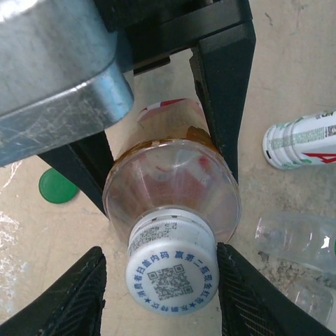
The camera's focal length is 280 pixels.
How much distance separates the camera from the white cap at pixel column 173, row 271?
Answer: That's 3.3 in.
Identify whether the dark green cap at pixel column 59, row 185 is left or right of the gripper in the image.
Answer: For the dark green cap at pixel column 59, row 185, it's left.
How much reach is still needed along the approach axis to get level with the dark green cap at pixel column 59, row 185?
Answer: Still 7.1 in.
